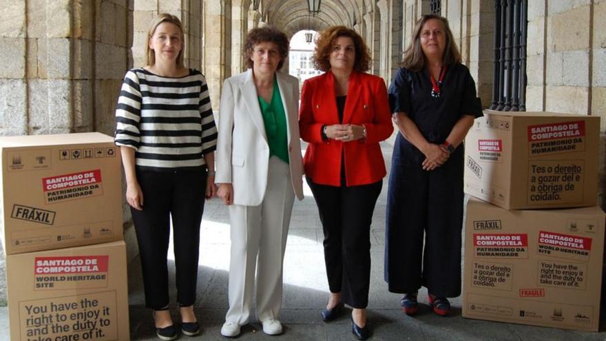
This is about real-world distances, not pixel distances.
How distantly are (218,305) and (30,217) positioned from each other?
133cm

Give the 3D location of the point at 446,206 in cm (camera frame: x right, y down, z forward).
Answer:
(83, 21, 382)

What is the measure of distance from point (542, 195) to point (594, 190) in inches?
12.7

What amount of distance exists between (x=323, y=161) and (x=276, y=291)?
0.77m

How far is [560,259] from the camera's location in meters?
3.70

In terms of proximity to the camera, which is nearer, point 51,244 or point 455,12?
point 51,244

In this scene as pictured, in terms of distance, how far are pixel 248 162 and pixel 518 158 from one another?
1494 mm

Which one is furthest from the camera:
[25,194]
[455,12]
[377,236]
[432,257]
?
[455,12]

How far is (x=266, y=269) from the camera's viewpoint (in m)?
3.63

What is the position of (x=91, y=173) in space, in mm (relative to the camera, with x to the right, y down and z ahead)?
(-1073, 14, 3365)

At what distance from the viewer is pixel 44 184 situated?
3.24 m

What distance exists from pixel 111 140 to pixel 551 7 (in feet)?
10.8

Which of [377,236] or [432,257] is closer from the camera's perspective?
[432,257]

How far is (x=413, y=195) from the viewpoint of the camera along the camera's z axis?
3846mm

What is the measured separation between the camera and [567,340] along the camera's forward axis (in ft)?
11.8

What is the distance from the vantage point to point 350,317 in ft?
12.8

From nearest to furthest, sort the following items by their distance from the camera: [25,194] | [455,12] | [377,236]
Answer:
1. [25,194]
2. [377,236]
3. [455,12]

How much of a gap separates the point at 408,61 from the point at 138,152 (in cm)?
160

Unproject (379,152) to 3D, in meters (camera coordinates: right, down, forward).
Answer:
(0.42, -0.10, 3.60)

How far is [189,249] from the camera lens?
141 inches

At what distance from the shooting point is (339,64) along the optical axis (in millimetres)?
3496

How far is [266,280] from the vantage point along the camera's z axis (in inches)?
143

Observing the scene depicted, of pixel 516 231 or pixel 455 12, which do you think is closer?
pixel 516 231
